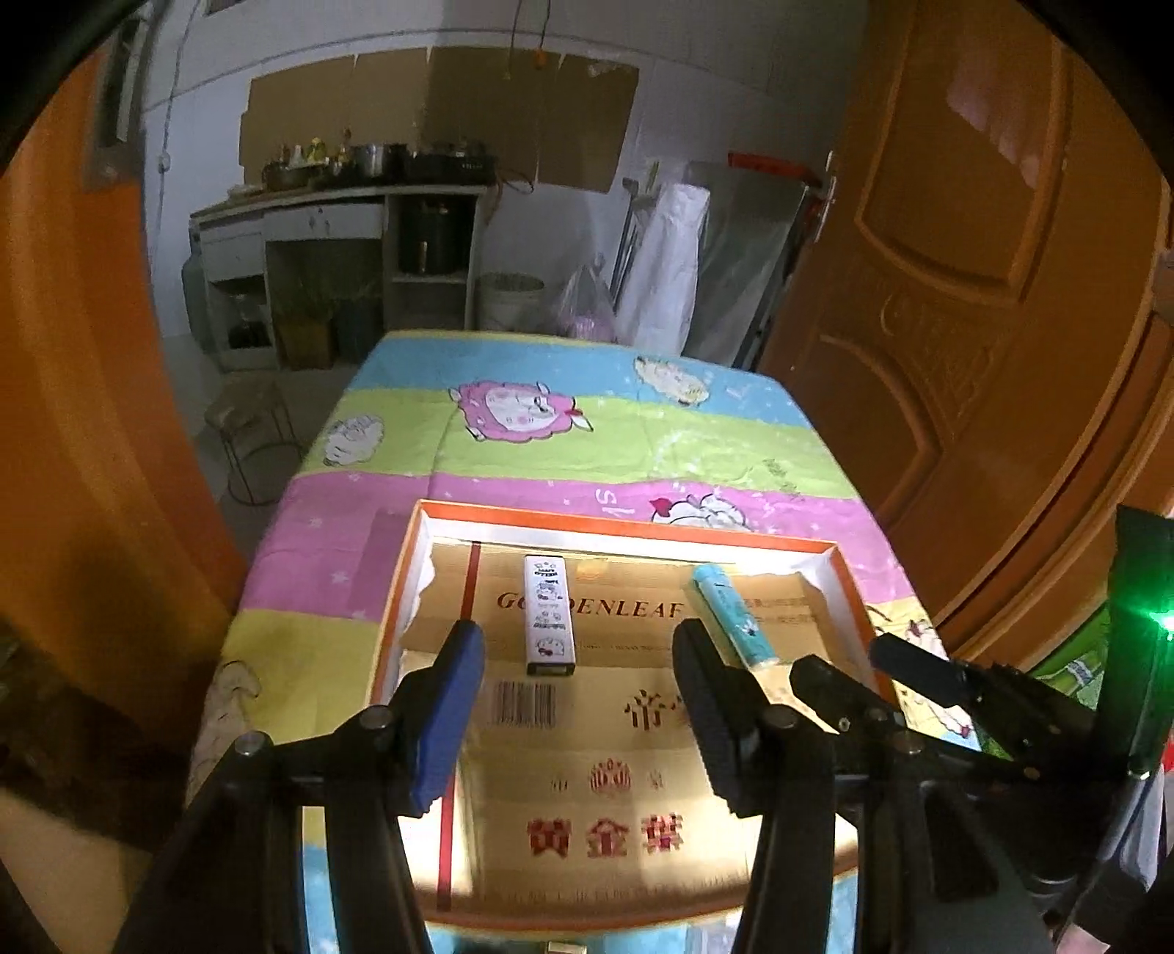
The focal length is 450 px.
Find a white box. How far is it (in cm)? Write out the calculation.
Position in the image: (549, 615)
Endpoints: (524, 616), (571, 613)
Size in the image = sqrt((571 - 524)^2 + (616 - 613)^2) = 47 px
Real size: about 2.6 cm
Distance from the camera = focal length * real size / size in the image = 450 * 2.6 / 47 = 24.9 cm
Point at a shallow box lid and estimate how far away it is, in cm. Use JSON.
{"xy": [412, 558], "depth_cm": 24.7}
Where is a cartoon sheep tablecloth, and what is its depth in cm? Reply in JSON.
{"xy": [558, 448], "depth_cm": 37.8}
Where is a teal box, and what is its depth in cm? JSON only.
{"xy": [732, 613], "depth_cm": 26.4}
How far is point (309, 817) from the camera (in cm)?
14.8
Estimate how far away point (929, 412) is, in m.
0.556
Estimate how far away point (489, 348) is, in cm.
49.7
